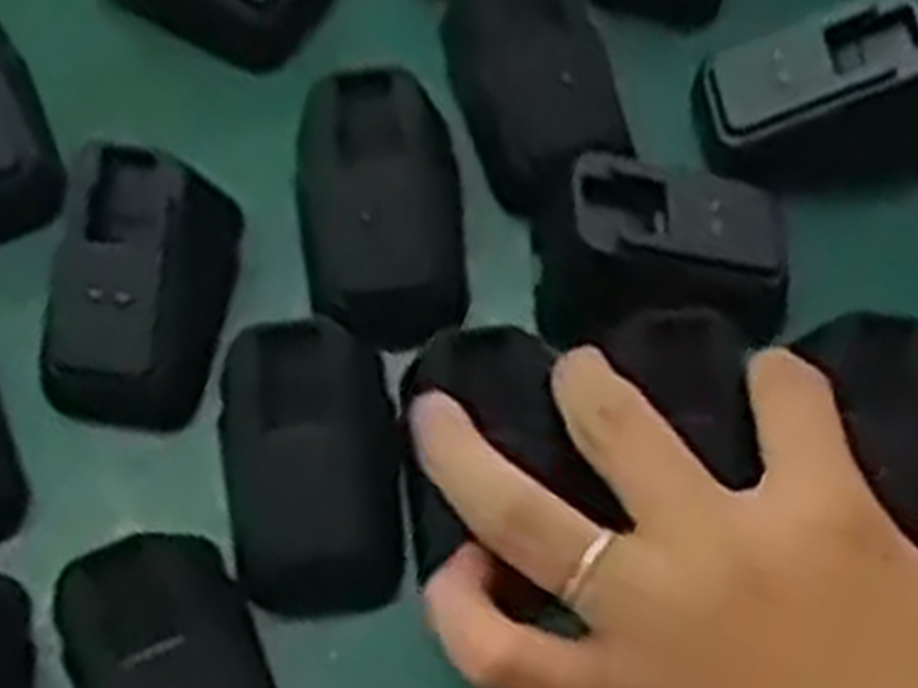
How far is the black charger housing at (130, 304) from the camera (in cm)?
44.3
